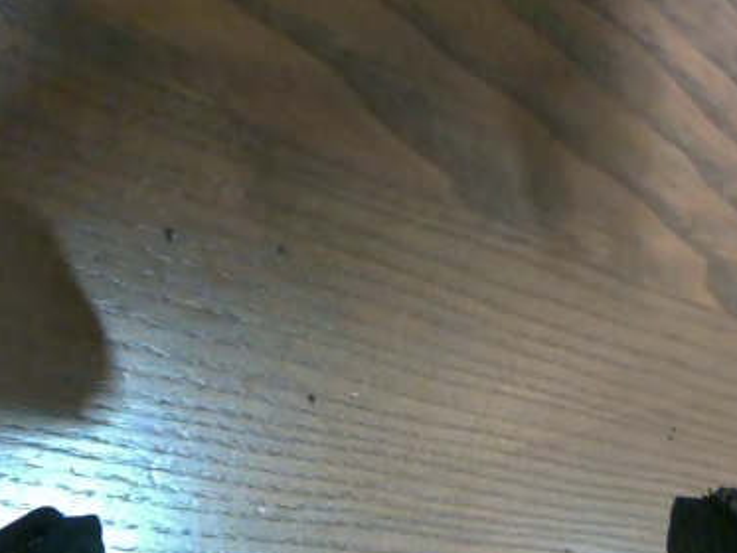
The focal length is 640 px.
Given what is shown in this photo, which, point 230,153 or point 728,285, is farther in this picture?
point 728,285

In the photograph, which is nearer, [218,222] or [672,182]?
[218,222]

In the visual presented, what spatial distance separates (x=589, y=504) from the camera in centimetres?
16.9

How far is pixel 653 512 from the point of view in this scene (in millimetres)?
181

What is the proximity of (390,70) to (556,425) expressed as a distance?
0.094 metres

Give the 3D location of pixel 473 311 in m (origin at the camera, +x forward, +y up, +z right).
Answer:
(0.139, -0.008, 0.023)

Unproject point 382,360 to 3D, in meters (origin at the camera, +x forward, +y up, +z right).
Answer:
(0.134, -0.018, 0.003)

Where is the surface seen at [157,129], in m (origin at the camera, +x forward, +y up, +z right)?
(0.107, 0.024, -0.035)

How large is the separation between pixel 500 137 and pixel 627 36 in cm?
3.7

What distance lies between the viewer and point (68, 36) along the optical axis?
9.9cm

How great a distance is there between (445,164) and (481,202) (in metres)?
0.012

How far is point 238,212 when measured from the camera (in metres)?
0.115

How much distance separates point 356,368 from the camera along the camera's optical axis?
132mm

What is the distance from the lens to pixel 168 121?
10.7 centimetres

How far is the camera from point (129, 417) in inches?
4.56

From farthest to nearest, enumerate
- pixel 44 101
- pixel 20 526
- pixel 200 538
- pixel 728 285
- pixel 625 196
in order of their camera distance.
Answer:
pixel 728 285, pixel 625 196, pixel 200 538, pixel 44 101, pixel 20 526

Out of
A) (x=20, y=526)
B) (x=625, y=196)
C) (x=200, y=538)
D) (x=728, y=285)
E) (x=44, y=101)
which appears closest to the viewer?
(x=20, y=526)

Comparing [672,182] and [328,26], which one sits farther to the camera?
[672,182]

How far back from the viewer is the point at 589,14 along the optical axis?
13.3cm

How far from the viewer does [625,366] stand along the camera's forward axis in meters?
0.162

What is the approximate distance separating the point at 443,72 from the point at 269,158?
0.124 ft

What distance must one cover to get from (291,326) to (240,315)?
10mm
